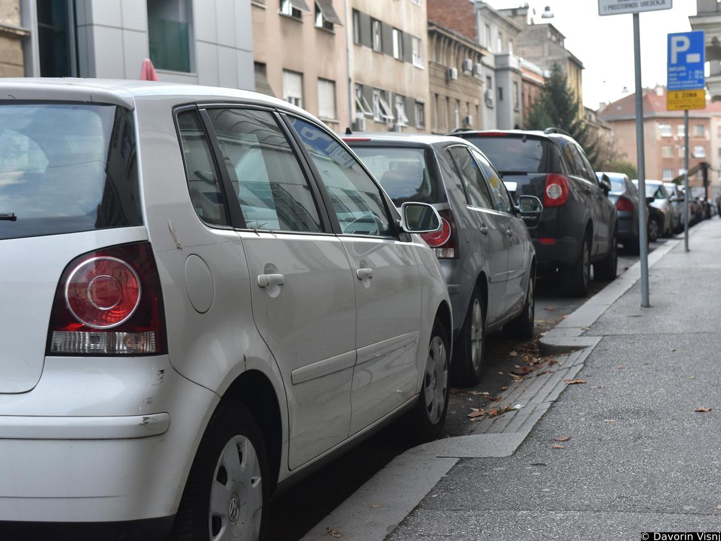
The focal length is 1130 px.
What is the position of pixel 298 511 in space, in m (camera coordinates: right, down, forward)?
(-0.26, 1.03, 4.81)

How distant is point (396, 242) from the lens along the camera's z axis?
5202 mm

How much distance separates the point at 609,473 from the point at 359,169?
1.77 metres

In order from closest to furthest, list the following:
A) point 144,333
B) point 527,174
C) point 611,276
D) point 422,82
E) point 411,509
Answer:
point 144,333
point 411,509
point 527,174
point 611,276
point 422,82

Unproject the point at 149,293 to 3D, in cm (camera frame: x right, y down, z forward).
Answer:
(-56, 6, 302)

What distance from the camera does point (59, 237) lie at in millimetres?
3005

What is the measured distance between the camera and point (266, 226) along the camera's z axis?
3.85 metres

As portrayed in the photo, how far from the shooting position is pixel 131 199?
122 inches

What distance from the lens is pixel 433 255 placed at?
5806 mm

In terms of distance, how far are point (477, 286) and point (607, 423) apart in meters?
1.88

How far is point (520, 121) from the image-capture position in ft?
241

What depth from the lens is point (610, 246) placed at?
15457 mm

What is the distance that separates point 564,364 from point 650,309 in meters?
3.45

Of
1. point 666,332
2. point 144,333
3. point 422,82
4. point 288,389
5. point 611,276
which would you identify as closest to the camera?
point 144,333

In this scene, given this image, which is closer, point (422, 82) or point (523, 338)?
point (523, 338)

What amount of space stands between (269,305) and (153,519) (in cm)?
87

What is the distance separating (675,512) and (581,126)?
7025 cm

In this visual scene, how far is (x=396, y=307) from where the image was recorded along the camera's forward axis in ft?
16.2

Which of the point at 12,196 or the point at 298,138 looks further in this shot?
the point at 298,138

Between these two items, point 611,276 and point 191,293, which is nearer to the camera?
point 191,293

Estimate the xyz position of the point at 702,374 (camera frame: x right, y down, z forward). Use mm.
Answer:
(2260, 686, 7432)

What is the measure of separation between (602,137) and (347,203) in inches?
3005

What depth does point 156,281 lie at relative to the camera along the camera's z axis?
9.96 ft
